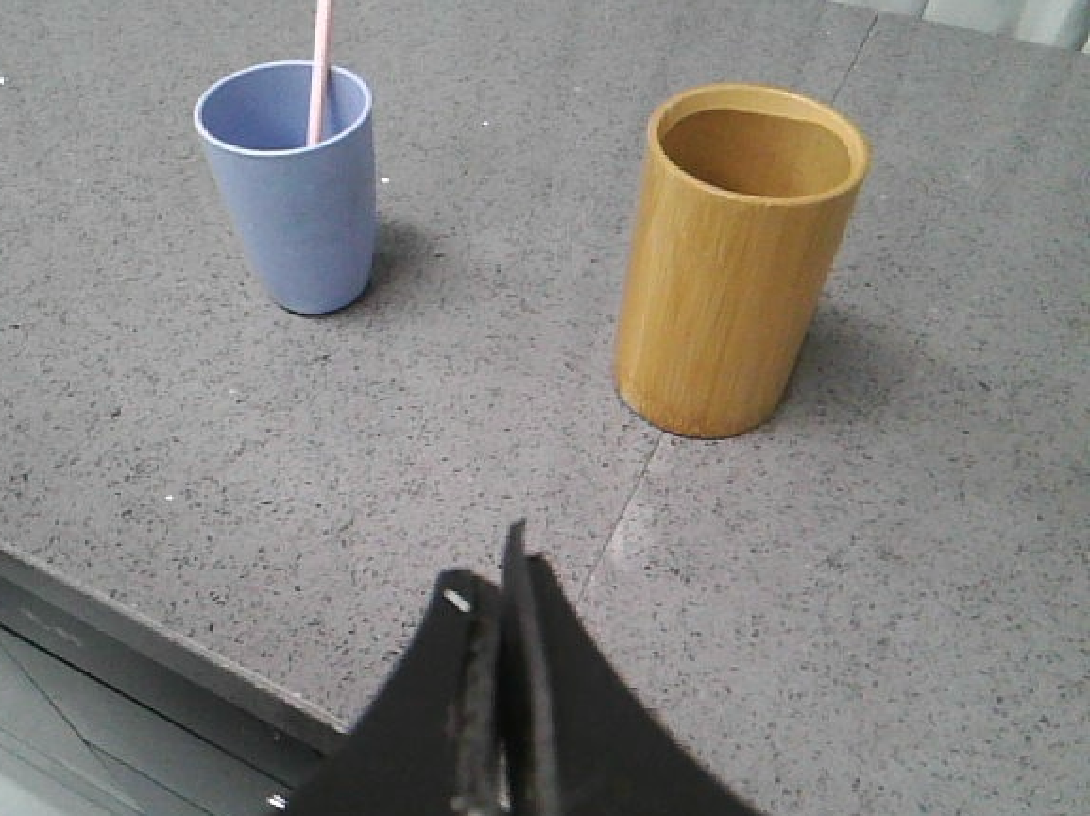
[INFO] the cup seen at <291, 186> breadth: 7.1 centimetres
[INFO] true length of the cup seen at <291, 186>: 11.8 centimetres
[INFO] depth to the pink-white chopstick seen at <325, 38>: 43.3 centimetres
